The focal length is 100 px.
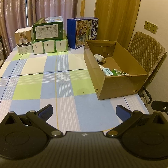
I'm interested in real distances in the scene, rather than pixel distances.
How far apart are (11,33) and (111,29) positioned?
1.587m

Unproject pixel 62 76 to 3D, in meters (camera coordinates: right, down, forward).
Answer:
(-0.112, -0.037, 0.489)

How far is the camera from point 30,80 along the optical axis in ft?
1.475

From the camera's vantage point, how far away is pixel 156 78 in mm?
737

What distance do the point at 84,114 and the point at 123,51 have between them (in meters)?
0.412

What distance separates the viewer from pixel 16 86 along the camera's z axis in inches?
15.98

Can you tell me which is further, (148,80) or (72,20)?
(148,80)

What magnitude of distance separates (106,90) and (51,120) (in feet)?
0.763

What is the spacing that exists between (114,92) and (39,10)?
1.597 metres

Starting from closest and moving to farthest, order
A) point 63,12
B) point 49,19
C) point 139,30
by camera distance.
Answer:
point 49,19 < point 139,30 < point 63,12

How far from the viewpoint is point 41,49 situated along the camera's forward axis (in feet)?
1.981

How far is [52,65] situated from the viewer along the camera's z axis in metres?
0.544

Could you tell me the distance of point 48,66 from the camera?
536mm

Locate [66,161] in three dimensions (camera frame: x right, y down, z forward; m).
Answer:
(-0.009, 0.040, 0.037)

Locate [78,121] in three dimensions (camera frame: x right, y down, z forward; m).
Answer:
(-0.019, 0.135, 0.329)

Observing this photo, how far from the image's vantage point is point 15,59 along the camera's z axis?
569mm

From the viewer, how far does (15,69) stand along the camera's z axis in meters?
0.495

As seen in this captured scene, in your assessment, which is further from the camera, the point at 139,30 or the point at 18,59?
the point at 139,30

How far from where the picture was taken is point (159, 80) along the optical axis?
2.333 ft

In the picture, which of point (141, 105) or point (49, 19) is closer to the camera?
point (141, 105)

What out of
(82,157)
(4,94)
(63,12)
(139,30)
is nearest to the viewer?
(82,157)

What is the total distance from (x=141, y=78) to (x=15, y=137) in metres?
0.424

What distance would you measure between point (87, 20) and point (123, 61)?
40.7cm
